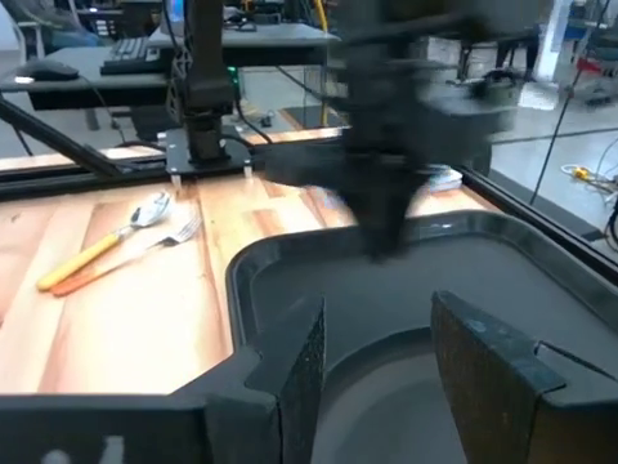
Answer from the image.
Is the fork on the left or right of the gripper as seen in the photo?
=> Left
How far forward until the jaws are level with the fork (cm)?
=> ~37 centimetres
